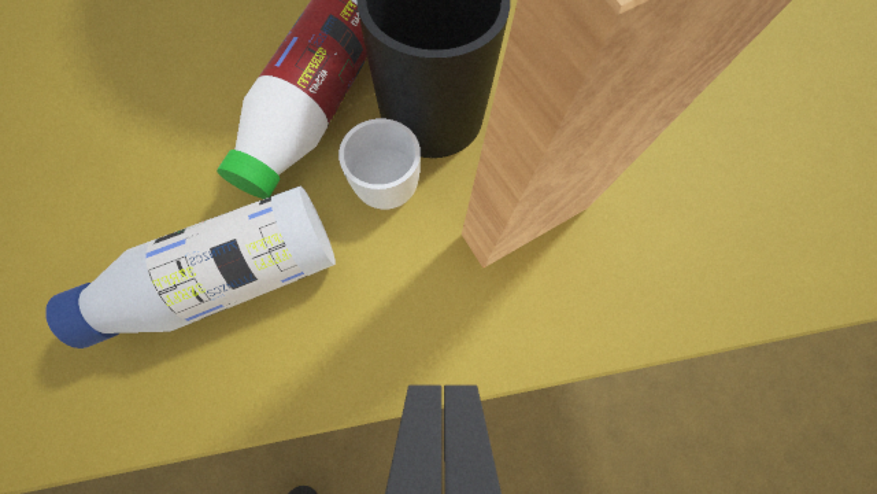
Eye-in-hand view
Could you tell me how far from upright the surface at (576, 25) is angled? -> 0 degrees
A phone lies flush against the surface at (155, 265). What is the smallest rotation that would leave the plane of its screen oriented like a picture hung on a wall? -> 90 degrees
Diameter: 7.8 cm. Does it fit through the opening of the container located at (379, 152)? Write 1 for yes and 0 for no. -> 0
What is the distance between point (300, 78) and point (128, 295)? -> 14.0 cm
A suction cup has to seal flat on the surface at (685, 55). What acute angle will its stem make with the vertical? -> 90 degrees
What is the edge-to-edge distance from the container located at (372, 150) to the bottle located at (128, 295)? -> 2.4 cm
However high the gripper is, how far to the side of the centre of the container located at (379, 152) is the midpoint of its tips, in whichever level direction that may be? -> 13.1 cm
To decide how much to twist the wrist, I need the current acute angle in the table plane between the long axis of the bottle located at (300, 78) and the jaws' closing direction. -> 69 degrees
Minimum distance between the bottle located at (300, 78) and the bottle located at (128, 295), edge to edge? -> 0.7 cm
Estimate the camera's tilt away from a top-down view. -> 18 degrees
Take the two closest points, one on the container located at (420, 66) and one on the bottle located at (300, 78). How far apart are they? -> 1.6 cm
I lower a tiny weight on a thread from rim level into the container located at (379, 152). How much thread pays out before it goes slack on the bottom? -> 2.5 cm
